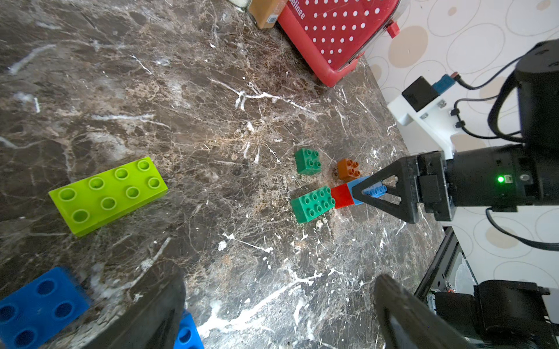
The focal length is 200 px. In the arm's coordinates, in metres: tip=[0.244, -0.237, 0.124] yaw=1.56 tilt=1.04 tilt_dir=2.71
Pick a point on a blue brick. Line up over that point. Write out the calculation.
Blue brick: at (49, 298)
Spot straight below the gripper: (206, 279)
Error right in the image: about -0.097 m
Error up in the image: about -0.008 m
Image right, in the arm's axes = (cos(yaw), sin(yaw)) = (cos(1.56), sin(1.56)) = (0.011, 1.000)
Image up, in the arm's axes = (-sin(yaw), cos(yaw)) = (-1.000, 0.011)
Move = error right * image right + error up * image up = -0.097 * (0.011, 1.000) + (-0.008) * (-1.000, 0.011) = (0.007, -0.097) m
New position = tip + move = (0.244, -0.237) + (0.007, -0.097) = (0.251, -0.334) m
Length of the move = sqrt(0.007^2 + (-0.097)^2) = 0.097 m
Lined up before the move (within 0.02 m)? 0.097 >= 0.02, so no
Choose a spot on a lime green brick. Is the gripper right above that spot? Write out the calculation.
Lime green brick: at (96, 200)
Spot straight below the gripper: (206, 279)
Error right in the image: about -0.093 m
Error up in the image: about 0.049 m
Image right, in the arm's axes = (cos(yaw), sin(yaw)) = (cos(1.56), sin(1.56)) = (0.011, 1.000)
Image up, in the arm's axes = (-sin(yaw), cos(yaw)) = (-1.000, 0.011)
Move = error right * image right + error up * image up = -0.093 * (0.011, 1.000) + 0.049 * (-1.000, 0.011) = (-0.050, -0.092) m
New position = tip + move = (0.244, -0.237) + (-0.050, -0.092) = (0.194, -0.329) m
Length of the move = sqrt((-0.050)^2 + (-0.092)^2) = 0.105 m
Lined up (within 0.02 m)? 0.105 >= 0.02, so no
